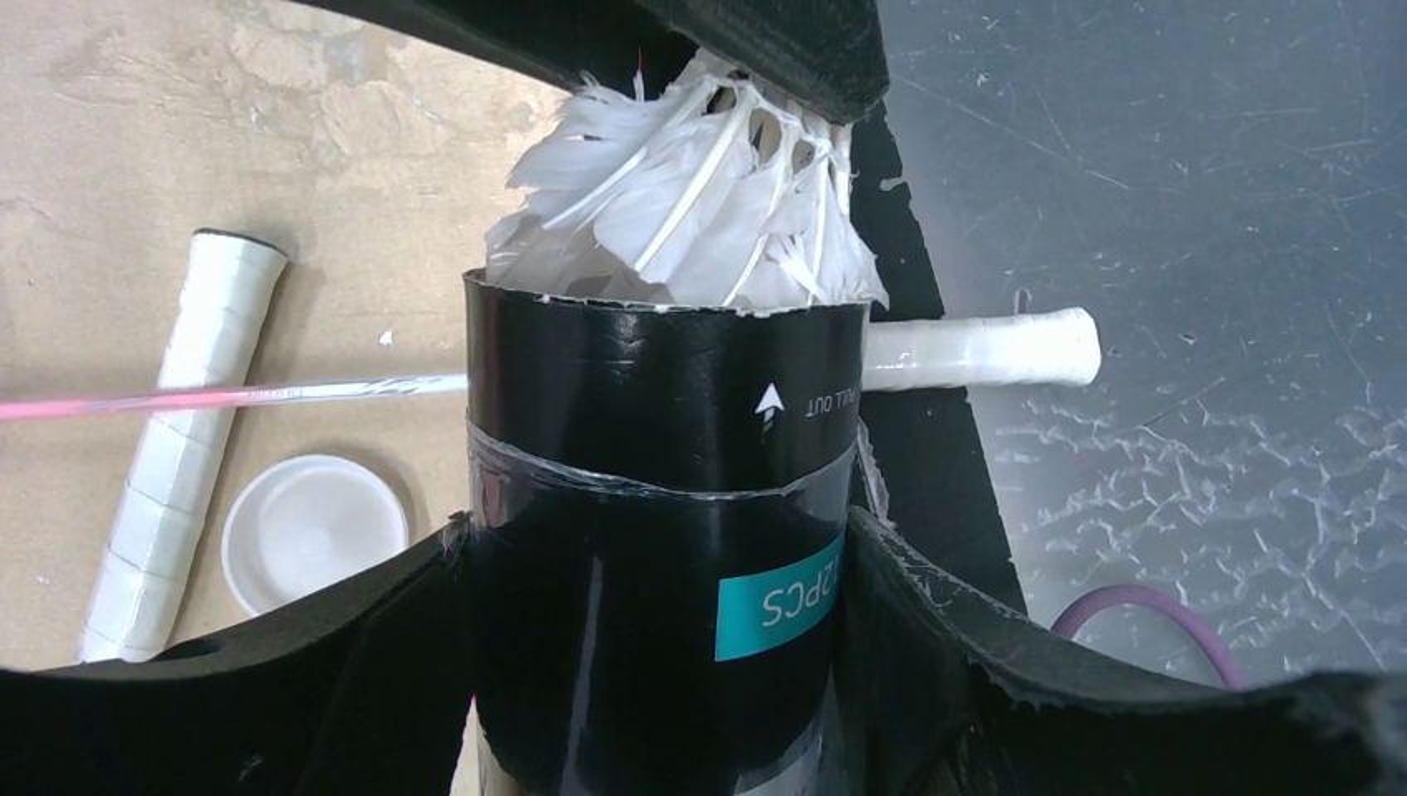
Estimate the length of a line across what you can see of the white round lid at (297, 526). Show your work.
Physical span ≈ 6.5 cm
Edges: (222, 560), (389, 486)
Apparent span = √((389 − 222)² + (560 − 486)²) = 183 px
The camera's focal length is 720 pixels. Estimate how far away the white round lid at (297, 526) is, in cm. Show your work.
Depth = focal length × physical span / apparent span = 720 × 6.5 / 183 = 25.6 cm
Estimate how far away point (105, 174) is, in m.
0.285
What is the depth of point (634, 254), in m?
0.097
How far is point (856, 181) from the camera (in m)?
0.297
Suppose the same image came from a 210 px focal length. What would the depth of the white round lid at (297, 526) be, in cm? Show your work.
Depth = focal length × physical span / apparent span = 210 × 6.5 / 183 = 7.5 cm
